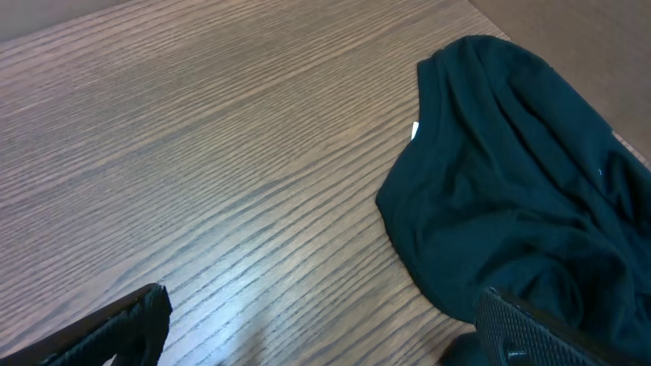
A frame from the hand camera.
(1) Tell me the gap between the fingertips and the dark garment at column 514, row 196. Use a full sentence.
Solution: The Euclidean distance from the gripper fingertips to the dark garment at column 514, row 196 is 24.2 cm.
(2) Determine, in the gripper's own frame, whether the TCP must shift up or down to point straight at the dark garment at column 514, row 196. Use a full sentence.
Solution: In gripper coordinates, pointing straight at the dark garment at column 514, row 196 requires the gripper to move down.
